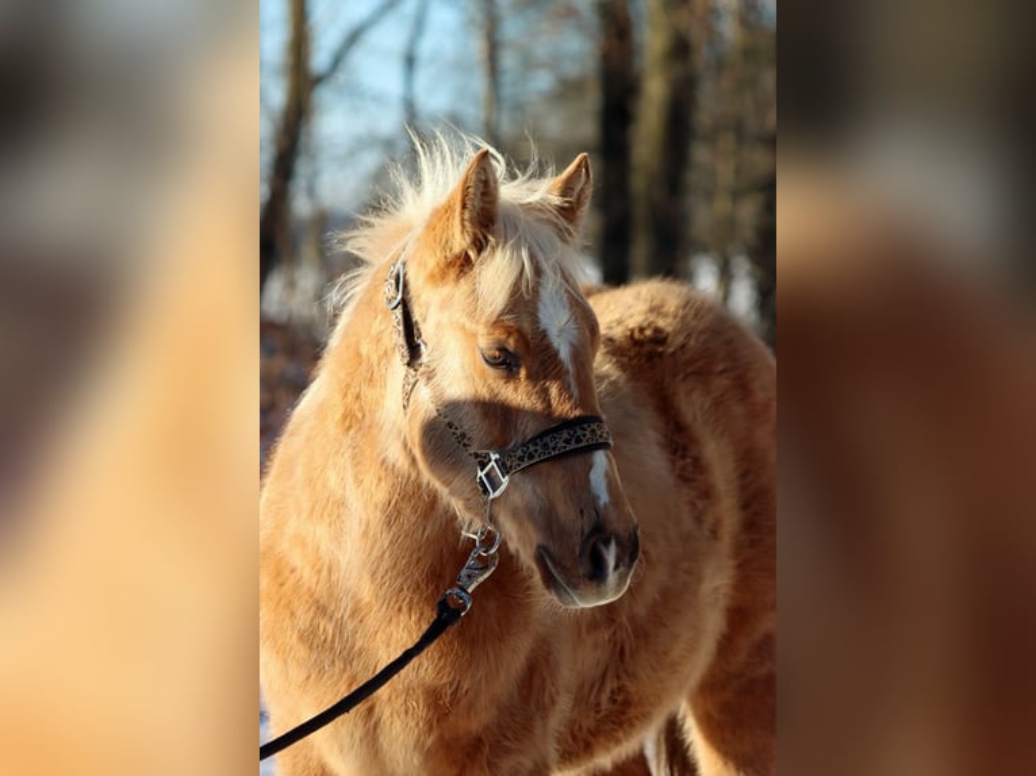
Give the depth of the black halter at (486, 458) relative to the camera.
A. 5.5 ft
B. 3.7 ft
A.
